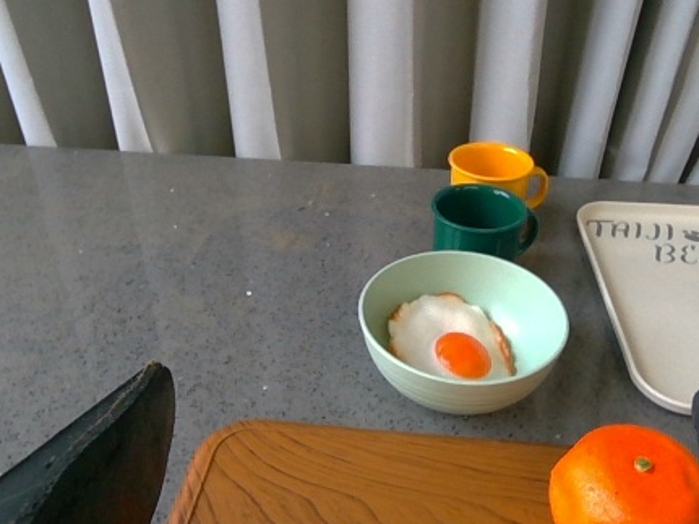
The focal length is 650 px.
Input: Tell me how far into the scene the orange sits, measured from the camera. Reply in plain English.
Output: I'd estimate 28.0 cm.
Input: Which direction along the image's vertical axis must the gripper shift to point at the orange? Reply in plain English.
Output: Camera frame says down.
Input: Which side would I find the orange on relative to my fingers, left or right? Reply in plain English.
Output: Right, I think.
